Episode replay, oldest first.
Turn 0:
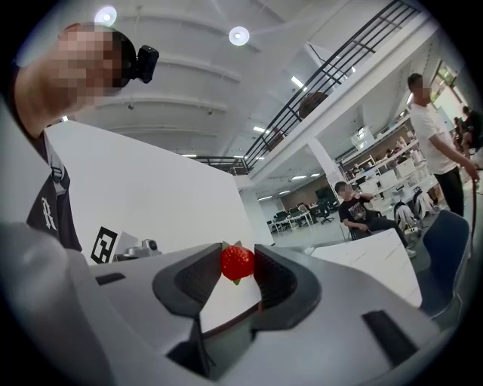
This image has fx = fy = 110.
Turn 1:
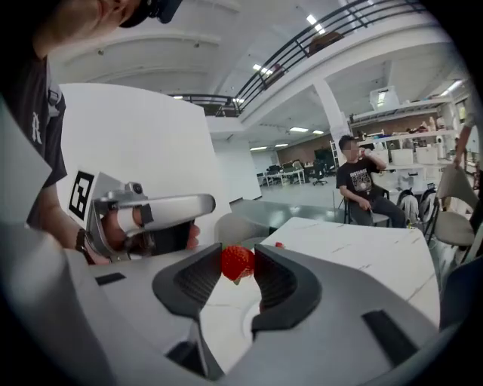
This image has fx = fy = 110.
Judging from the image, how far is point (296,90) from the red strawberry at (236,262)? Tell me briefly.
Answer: Straight line: 2677 millimeters.
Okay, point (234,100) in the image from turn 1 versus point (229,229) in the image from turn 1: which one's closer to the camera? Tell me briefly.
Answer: Point (229,229) in the image from turn 1 sits closer.
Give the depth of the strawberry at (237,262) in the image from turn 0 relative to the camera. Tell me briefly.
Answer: I'd estimate 98 millimeters.
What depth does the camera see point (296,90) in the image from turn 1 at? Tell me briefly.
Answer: Maybe 1606 millimeters.
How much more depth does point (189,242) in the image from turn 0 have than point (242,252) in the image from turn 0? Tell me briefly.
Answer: Approximately 733 millimeters.
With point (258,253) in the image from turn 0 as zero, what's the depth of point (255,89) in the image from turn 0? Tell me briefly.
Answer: Approximately 3099 millimeters.
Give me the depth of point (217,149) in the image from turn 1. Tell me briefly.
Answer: Around 3989 millimeters.
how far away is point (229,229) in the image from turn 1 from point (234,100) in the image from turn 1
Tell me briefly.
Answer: It's about 3907 millimeters.
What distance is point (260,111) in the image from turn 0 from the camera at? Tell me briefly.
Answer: I'd estimate 4056 millimeters.
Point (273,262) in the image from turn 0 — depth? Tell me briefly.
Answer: I'd estimate 74 millimeters.
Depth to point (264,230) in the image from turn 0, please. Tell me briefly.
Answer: Point (264,230) in the image from turn 0 sits about 4738 millimeters away.
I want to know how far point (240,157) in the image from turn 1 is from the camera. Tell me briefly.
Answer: The depth is 4425 millimeters.
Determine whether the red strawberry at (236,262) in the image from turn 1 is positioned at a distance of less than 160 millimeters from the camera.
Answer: Yes
